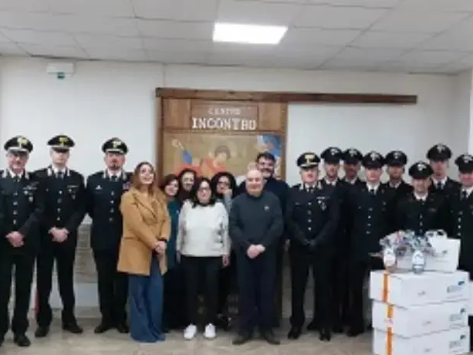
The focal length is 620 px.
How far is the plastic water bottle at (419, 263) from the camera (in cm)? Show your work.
Edge pixels: (418, 250), (418, 273)
Physical size: about 18.4 cm
Apparent size = 273 - 250 = 23 px
Distance = focal length * physical size / apparent size = 620 * 18.4 / 23 = 496.0 cm
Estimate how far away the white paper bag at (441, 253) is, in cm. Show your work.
Edge pixels: (441, 230), (441, 271)
Physical size: about 33.1 cm
Apparent size = 271 - 230 = 41 px
Distance = focal length * physical size / apparent size = 620 * 33.1 / 41 = 500.5 cm
